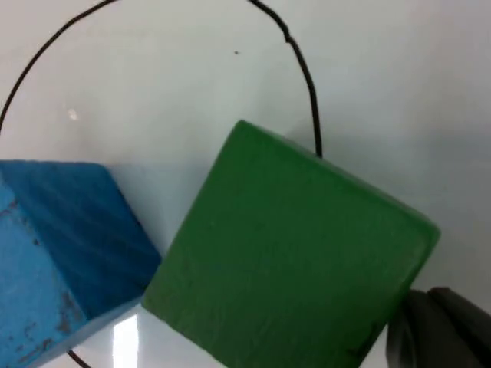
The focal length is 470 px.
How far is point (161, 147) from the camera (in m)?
0.170
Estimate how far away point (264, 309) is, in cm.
9.6
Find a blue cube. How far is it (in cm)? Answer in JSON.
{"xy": [65, 245], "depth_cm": 12.7}
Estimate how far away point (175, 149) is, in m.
0.168
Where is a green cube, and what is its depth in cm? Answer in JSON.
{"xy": [288, 254], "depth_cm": 9.5}
